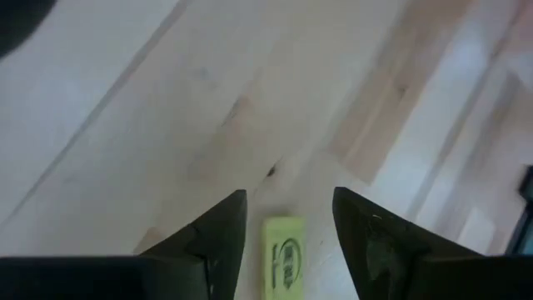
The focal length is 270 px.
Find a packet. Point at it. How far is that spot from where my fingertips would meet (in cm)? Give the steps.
Where the fingertips would meet: pixel (293, 199), depth: about 11.0 cm
Packet: pixel (283, 266), depth: about 13.7 cm
Forward = object depth - fingertip depth = 13.7 - 11.0 = 2.7 cm
Right of the fingertips: about -0.2 cm
Down from the fingertips: about 3.9 cm
Straight-line distance = sqrt(forward^2 + right^2 + down^2) = sqrt(2.7^2 + (-0.2)^2 + 3.9^2) = 4.7 cm
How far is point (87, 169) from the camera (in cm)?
11.1
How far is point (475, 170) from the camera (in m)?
0.194
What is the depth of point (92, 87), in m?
0.110
